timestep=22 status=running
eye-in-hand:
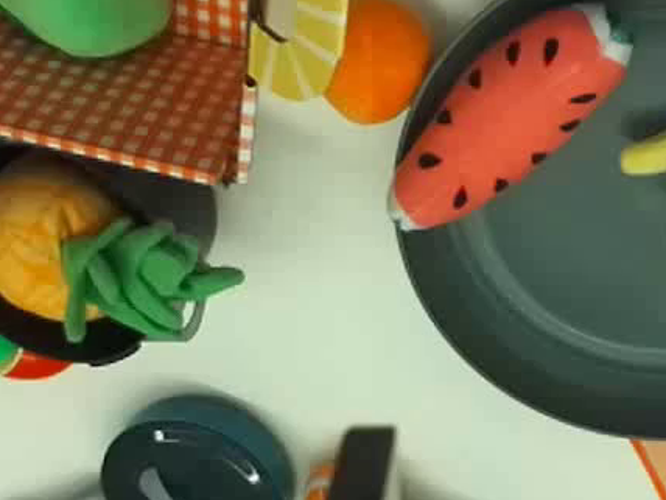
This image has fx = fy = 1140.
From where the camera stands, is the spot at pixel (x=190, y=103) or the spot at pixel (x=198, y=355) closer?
The spot at pixel (x=190, y=103).
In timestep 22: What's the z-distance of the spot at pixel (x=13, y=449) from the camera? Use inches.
Approx. 29.5 inches.
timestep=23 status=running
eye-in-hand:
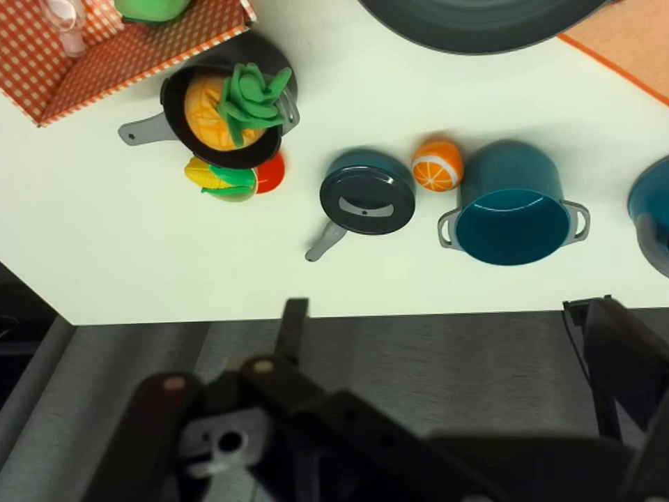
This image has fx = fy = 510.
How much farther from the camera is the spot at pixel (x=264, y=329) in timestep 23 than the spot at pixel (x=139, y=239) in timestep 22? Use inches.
26.8 inches.
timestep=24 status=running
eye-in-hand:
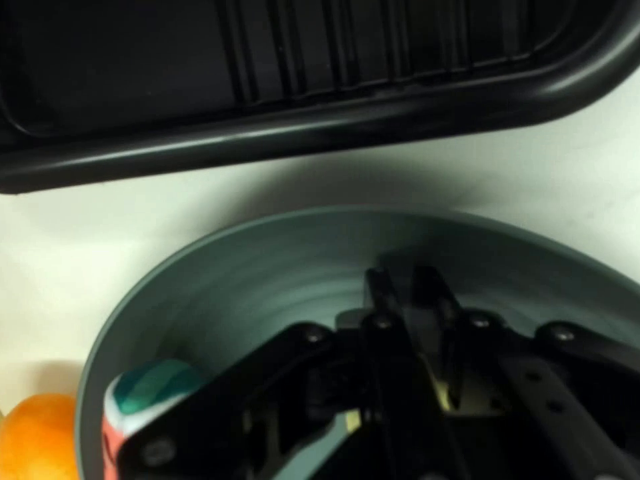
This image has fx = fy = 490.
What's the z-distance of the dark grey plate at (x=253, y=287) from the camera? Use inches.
Approx. 7.4 inches.
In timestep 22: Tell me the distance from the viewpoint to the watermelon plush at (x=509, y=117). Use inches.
Approx. 19.6 inches.
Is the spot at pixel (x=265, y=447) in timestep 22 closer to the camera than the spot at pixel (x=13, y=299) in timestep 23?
Yes.
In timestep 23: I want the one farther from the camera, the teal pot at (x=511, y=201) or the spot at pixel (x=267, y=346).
The spot at pixel (x=267, y=346).
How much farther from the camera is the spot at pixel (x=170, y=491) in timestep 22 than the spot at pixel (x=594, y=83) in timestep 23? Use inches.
8.2 inches.
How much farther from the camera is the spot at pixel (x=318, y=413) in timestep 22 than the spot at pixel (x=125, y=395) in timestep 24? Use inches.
19.8 inches.
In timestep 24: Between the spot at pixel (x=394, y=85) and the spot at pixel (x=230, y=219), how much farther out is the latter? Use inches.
Approx. 1.4 inches.
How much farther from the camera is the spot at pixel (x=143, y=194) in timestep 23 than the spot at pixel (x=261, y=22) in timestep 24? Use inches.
21.4 inches.
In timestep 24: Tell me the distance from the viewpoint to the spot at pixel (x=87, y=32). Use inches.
Approx. 6.9 inches.
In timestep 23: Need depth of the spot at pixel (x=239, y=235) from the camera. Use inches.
Approx. 29.2 inches.
